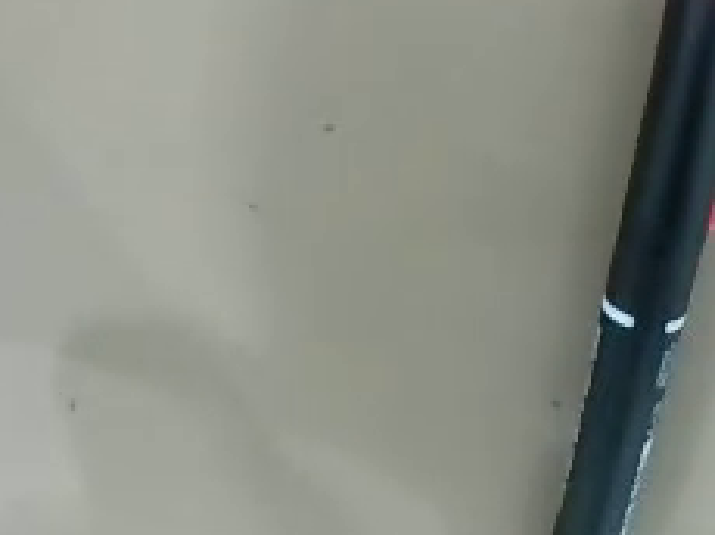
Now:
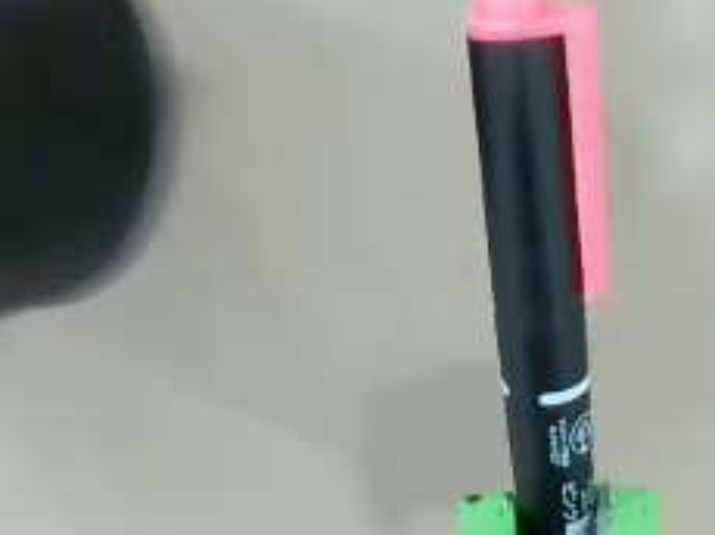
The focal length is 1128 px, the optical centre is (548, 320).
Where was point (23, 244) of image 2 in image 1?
out of view
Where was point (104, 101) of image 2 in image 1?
out of view
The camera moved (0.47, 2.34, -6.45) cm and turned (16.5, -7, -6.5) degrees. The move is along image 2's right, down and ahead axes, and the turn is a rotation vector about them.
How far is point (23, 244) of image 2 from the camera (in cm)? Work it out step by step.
Match in image 1: out of view, so can't triangulate
Depth by eye ~ 17.3 cm
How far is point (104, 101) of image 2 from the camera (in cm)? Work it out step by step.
Match in image 1: out of view, so can't triangulate
Depth by eye ~ 18.7 cm
